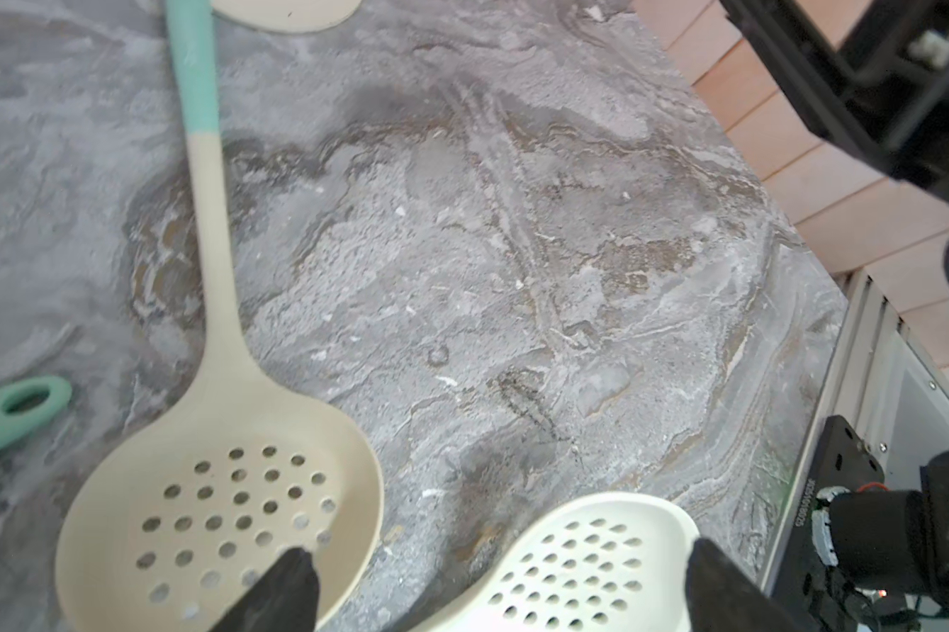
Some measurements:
Operator question: is the white skimmer at (571, 579) on the right of the gripper? Reply YES or NO.
=> YES
Operator question: is the teal handle at (198, 65) on the right of the gripper? Reply YES or NO.
=> NO
For the white skimmer at (571, 579), give the up-or-down offset from the gripper's boresight in the wrist image.
=> down by 5.4 inches
